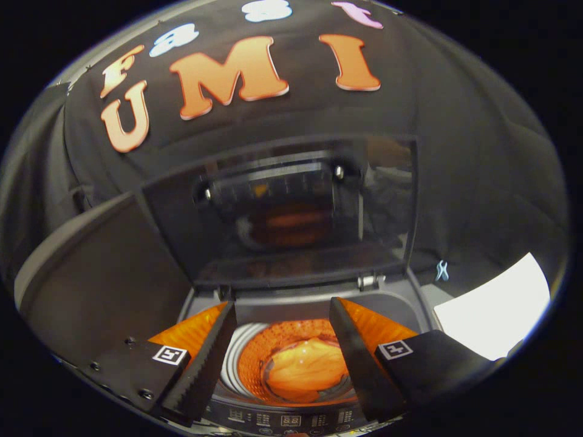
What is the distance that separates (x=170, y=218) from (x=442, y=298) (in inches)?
58.39

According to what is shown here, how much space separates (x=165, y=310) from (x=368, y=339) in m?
0.293

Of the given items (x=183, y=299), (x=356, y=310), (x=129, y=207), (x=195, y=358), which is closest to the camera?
(x=195, y=358)

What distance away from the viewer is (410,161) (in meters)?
0.188

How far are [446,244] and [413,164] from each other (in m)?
0.968

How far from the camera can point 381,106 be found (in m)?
0.505

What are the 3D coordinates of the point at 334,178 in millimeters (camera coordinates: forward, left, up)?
(206, -47, 50)

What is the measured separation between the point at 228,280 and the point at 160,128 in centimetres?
66.4

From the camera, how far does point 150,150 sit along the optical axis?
0.583m

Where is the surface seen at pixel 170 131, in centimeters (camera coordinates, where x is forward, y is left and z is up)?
(54.5, 41.8, 36.1)

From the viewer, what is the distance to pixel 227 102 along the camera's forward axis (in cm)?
49.9

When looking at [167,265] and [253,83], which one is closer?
[167,265]

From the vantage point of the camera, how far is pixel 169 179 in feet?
0.703

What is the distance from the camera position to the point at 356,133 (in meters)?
0.558

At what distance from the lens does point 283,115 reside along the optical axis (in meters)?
0.530

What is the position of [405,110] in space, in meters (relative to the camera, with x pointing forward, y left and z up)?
(0.505, -0.402, 0.432)

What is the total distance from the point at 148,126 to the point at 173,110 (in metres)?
0.135

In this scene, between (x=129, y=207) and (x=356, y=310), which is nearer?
(x=356, y=310)

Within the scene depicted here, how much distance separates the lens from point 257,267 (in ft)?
0.927

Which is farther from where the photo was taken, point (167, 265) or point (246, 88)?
point (246, 88)

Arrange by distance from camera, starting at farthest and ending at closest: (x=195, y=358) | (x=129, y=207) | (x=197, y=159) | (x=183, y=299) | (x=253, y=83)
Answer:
(x=197, y=159) > (x=253, y=83) > (x=183, y=299) > (x=129, y=207) > (x=195, y=358)

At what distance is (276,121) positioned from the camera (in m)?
0.540

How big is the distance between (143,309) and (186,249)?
0.131m
